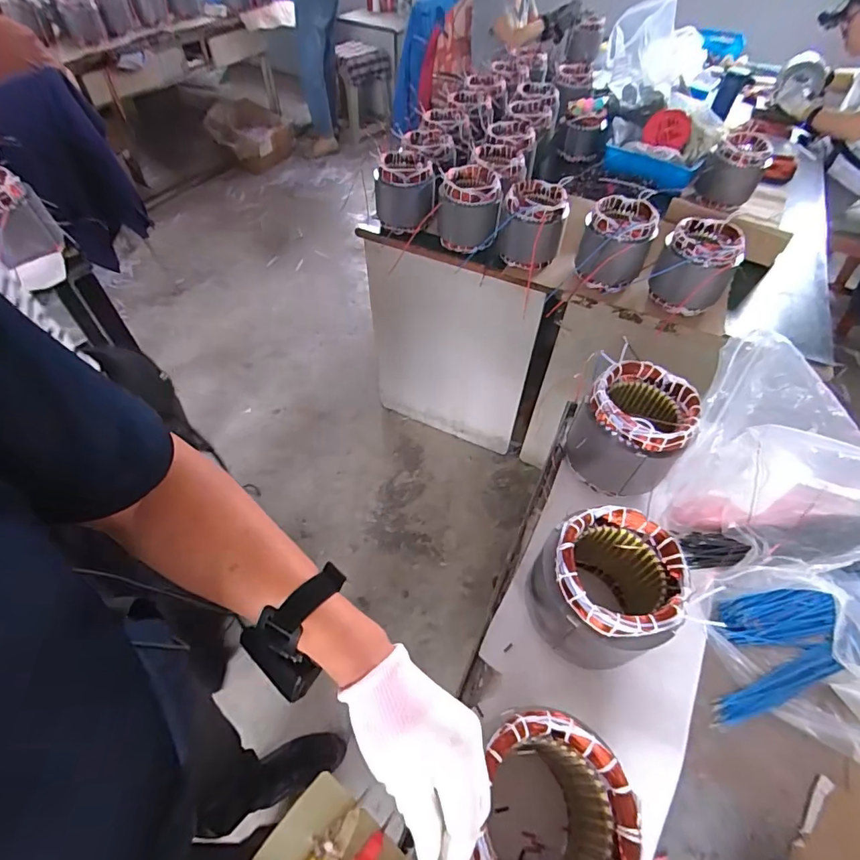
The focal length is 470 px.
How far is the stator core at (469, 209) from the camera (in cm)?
120.3
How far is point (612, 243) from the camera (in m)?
1.019
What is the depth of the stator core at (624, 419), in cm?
69.2
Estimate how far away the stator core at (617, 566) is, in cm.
54.4
